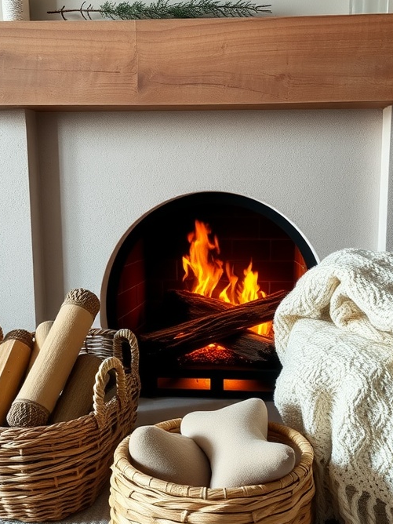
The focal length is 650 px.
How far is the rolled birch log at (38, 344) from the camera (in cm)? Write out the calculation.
Endpoints: (51, 320), (26, 374)
Physical span ≈ 14.8 cm
Apparent span = sqrt((51 - 26)^2 + (374 - 320)^2) = 60 px
Distance from the camera = focal length * physical span / apparent span = 650 * 14.8 / 60 = 160.3 cm
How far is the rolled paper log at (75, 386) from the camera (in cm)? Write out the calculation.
Endpoints: (94, 355), (64, 422)
Physical span ≈ 16.7 cm
Apparent span = sqrt((94 - 64)^2 + (422 - 355)^2) = 73 px
Distance from the camera = focal length * physical span / apparent span = 650 * 16.7 / 73 = 148.7 cm
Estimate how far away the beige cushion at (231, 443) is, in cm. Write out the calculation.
Endpoints: (181, 421), (293, 468)
Physical span ≈ 22.6 cm
Apparent span = sqrt((293 - 181)^2 + (468 - 421)^2) = 121 px
Distance from the camera = focal length * physical span / apparent span = 650 * 22.6 / 121 = 121.4 cm
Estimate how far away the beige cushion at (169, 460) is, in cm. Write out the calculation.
Endpoints: (128, 444), (210, 471)
Physical span ≈ 15.7 cm
Apparent span = sqrt((210 - 128)^2 + (471 - 444)^2) = 86 px
Distance from the camera = focal length * physical span / apparent span = 650 * 15.7 / 86 = 118.7 cm
